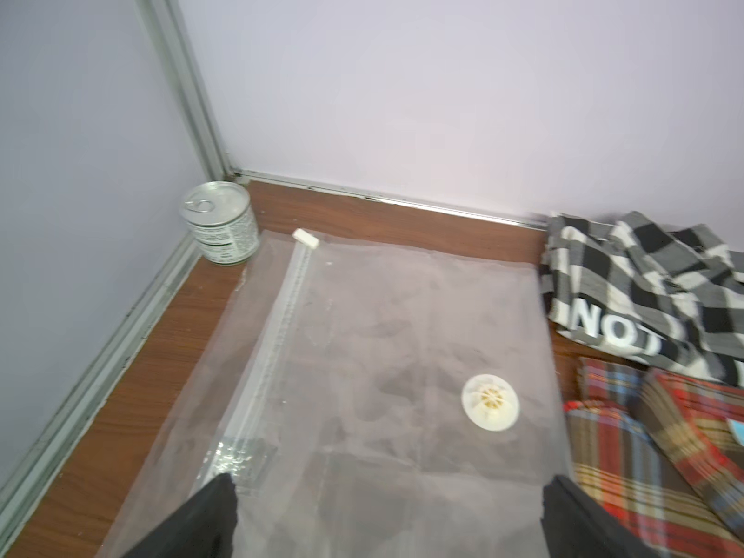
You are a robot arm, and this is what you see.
In the wrist image, what vertical offset does the plaid shirt located at <707, 496> have from the end effector's pointing axis in centimeters? Number only. Count up as positive.
-16.3

What is the distance between the camera and the plaid shirt located at <707, 496> in centimeters? Number only.
25.5

Do I correct left or right to get aligned with the plaid shirt located at <707, 496>?
right

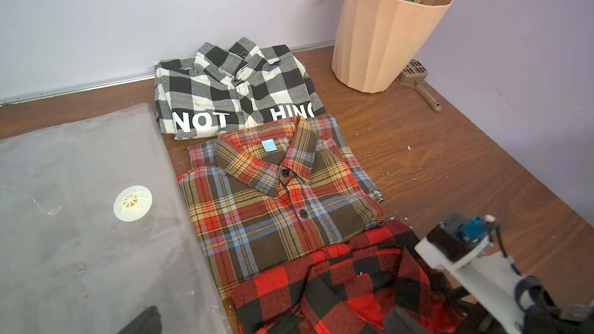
In the wrist image, what vertical offset does the plaid shirt located at <243, 87> have from the end effector's pointing axis in centimeters? Number only. Positive means up.
3.6

What is the distance between the camera and the plaid shirt located at <243, 87> in centimeters? Number only.
45.1

Do I correct left or right to get aligned with the red-and-black checked flannel shirt located at <313, 308>?
right

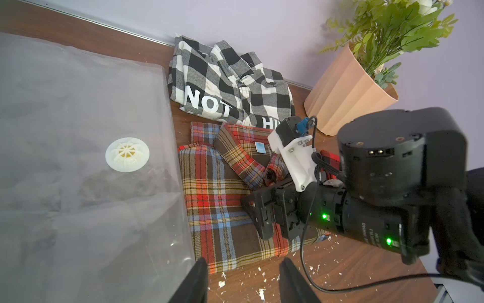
In the wrist image, what vertical offset does the black-and-white check shirt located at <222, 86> have from the end effector's pointing axis in centimeters? Number only. Positive means up.
5.8

What is the distance between the camera and the black-and-white check shirt in centimeters? Number only.
35.6

Do I correct left or right to get aligned with the black-and-white check shirt?
left

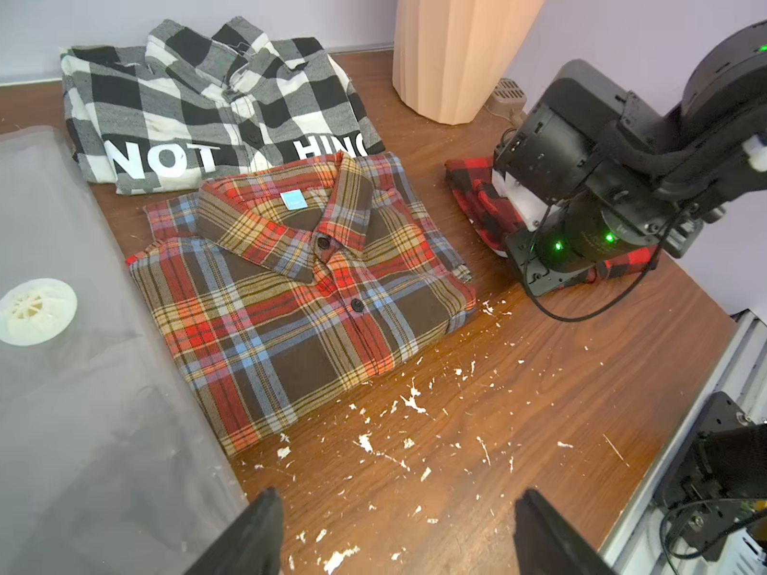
In the wrist image, what vertical offset does the black-and-white check shirt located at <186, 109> have from the end effector's pointing axis in centimeters? Number only. Use signs: + is up.
10.9

What is the distance between the camera and the black-and-white check shirt in centimeters? Number only.
33.4

Do I correct left or right to get aligned with the black-and-white check shirt?
left

